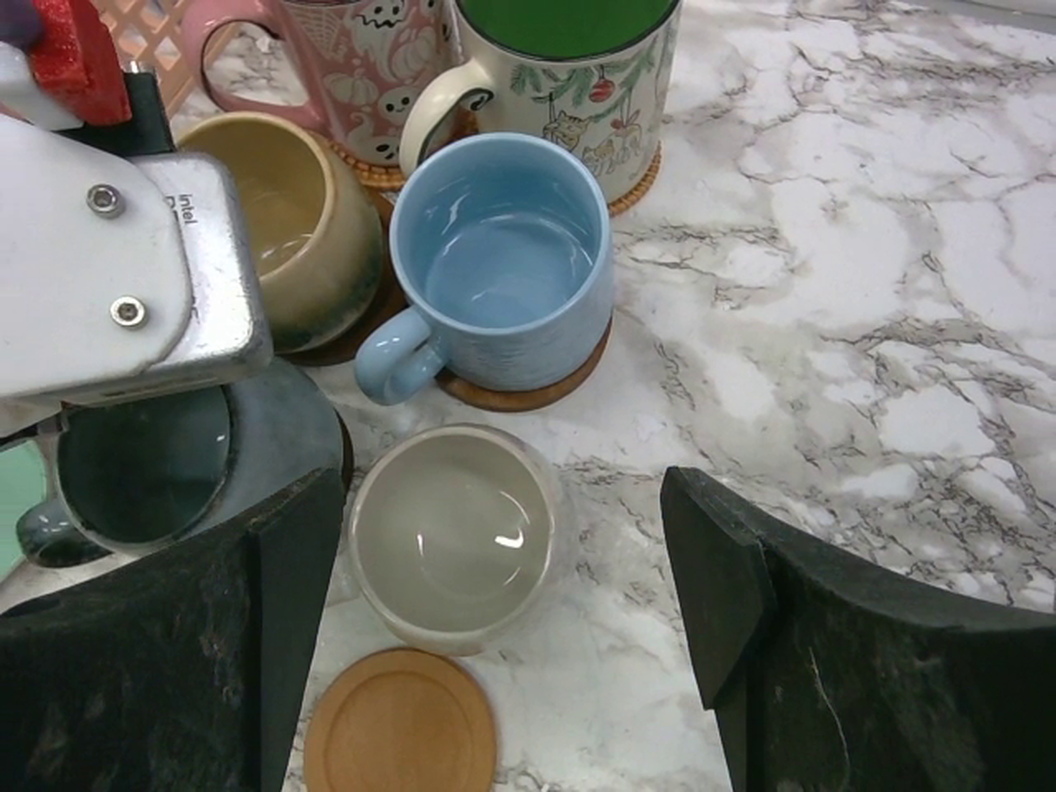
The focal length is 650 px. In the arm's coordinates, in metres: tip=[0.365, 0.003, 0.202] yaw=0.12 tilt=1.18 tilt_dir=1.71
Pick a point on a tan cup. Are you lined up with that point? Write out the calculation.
Tan cup: pixel (324, 238)
Going straight down, the gripper lands at: (523, 542)
Error right in the image ≈ -0.080 m
Error up in the image ≈ 0.117 m
Image right, in the arm's axes = (cos(yaw), sin(yaw)) = (cos(0.12), sin(0.12)) = (0.993, 0.120)
Image up, in the arm's axes = (-sin(yaw), cos(yaw)) = (-0.120, 0.993)
Move = error right * image right + error up * image up = -0.080 * (0.993, 0.120) + 0.117 * (-0.120, 0.993) = (-0.093, 0.107) m
Goal = tip + move = (0.365, 0.003) + (-0.093, 0.107) = (0.272, 0.110) m
Distance to move = sqrt((-0.093)^2 + 0.107^2) = 0.142 m
Lined up (within 0.02 m)? 0.142 >= 0.02, so no
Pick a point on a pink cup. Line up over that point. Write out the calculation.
Pink cup: pixel (368, 56)
Going straight down, the gripper lands at: (523, 542)
Error right in the image ≈ -0.066 m
Error up in the image ≈ 0.206 m
Image right, in the arm's axes = (cos(yaw), sin(yaw)) = (cos(0.12), sin(0.12)) = (0.993, 0.120)
Image up, in the arm's axes = (-sin(yaw), cos(yaw)) = (-0.120, 0.993)
Move = error right * image right + error up * image up = -0.066 * (0.993, 0.120) + 0.206 * (-0.120, 0.993) = (-0.090, 0.197) m
Goal = tip + move = (0.365, 0.003) + (-0.090, 0.197) = (0.275, 0.200) m
Distance to move = sqrt((-0.090)^2 + 0.197^2) = 0.217 m
Lined up before moving (within 0.02 m)? 0.217 >= 0.02, so no
